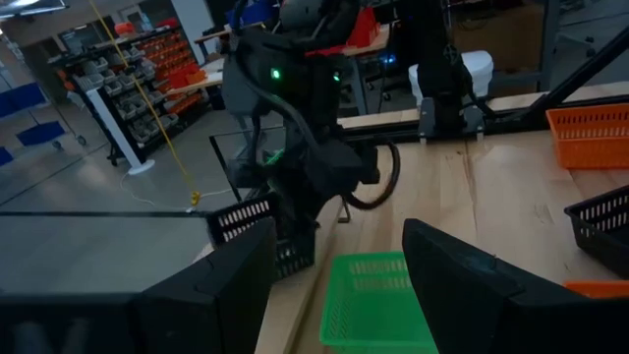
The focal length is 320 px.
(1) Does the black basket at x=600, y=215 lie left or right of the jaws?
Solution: Right, as far as I can tell.
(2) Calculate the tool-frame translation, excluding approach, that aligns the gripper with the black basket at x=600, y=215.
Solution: Move the gripper 317 millimeters right and 108 millimeters down.
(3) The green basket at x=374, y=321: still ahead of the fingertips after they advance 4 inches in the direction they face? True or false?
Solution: True.
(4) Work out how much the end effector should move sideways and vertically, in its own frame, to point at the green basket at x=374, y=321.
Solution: It's 55 millimeters right and 218 millimeters down.
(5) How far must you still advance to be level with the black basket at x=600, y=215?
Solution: 234 millimeters forward.
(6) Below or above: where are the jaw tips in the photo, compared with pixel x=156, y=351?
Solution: In the photo, the jaw tips are above pixel x=156, y=351.
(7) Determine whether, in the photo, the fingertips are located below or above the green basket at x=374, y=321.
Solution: The fingertips appear above the green basket at x=374, y=321 in the photo.
